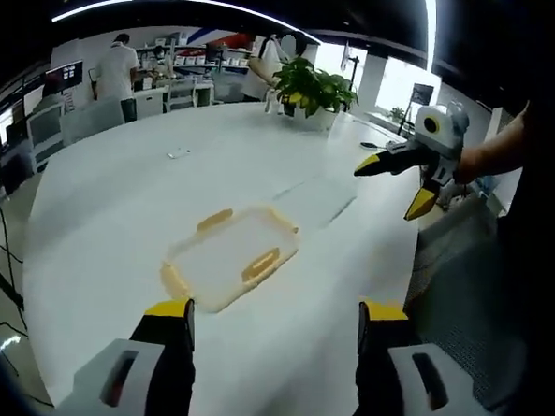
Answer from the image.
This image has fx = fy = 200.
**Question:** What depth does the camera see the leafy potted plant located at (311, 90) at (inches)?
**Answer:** 27.8

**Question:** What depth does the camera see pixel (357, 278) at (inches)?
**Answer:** 10.2

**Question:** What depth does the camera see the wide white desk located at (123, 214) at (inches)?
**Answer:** 10.7

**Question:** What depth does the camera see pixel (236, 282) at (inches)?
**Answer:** 8.9

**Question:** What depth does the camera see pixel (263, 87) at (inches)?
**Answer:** 56.2

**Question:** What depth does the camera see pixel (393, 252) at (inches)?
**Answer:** 12.2

